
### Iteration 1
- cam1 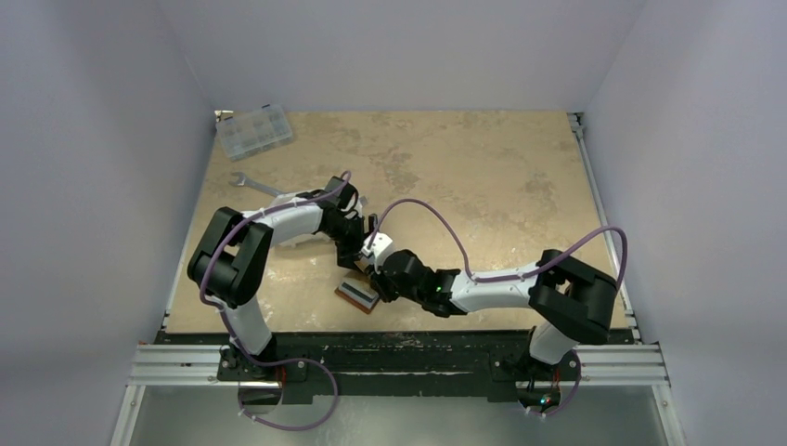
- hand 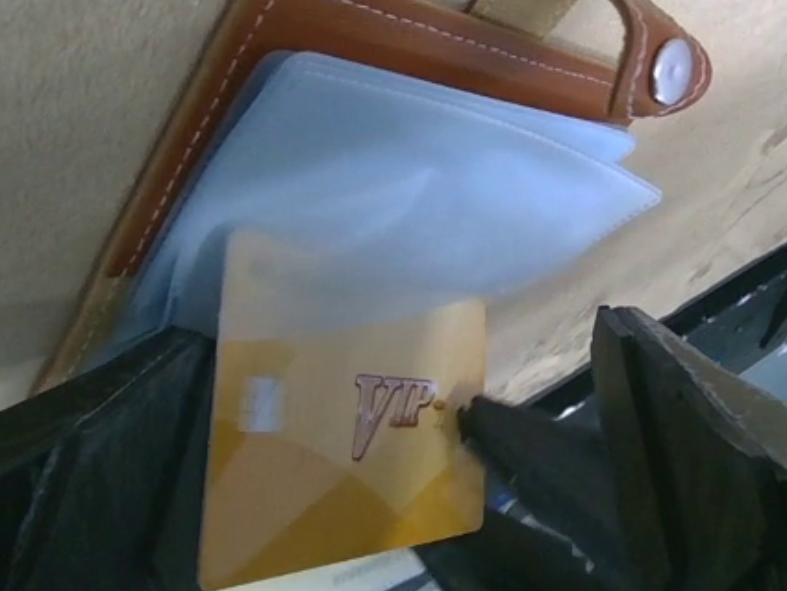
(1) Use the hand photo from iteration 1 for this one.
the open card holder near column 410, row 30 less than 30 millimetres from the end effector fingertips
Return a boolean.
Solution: false

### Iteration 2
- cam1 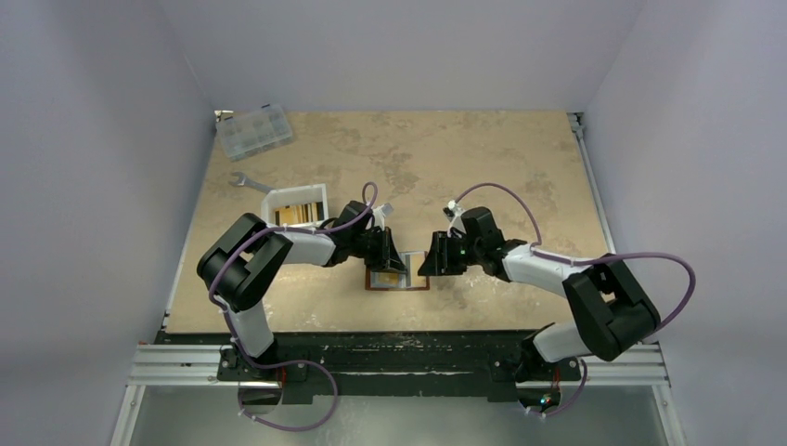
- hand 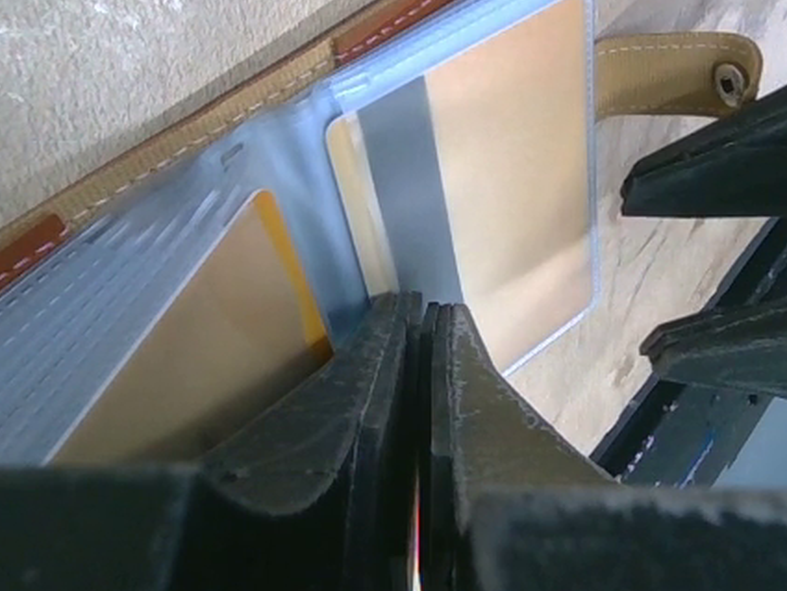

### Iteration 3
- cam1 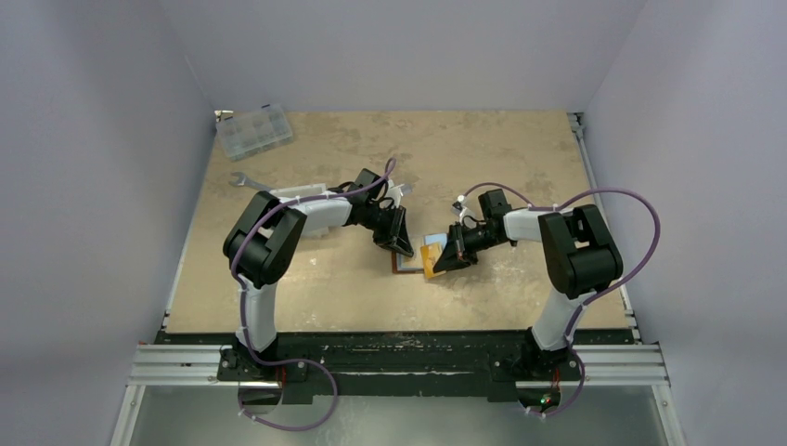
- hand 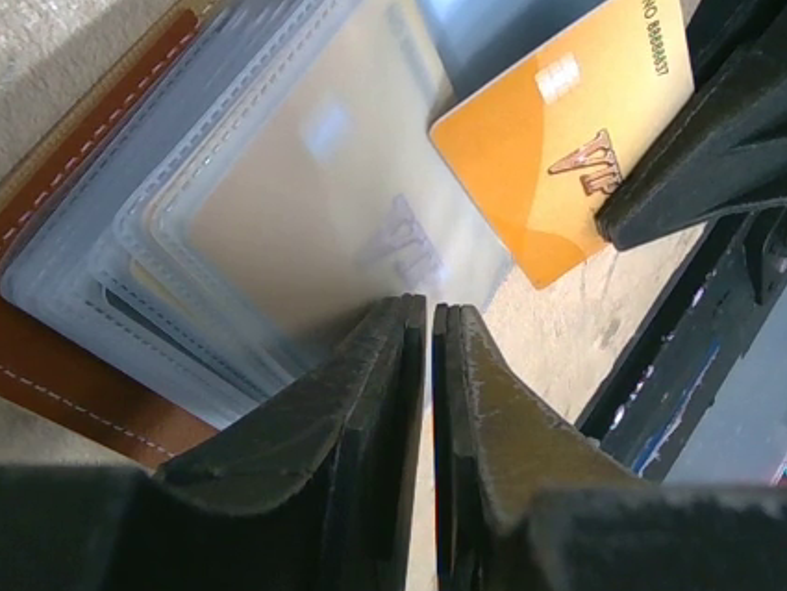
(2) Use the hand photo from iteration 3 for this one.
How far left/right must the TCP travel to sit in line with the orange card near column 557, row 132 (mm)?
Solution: Approximately 27 millimetres right.
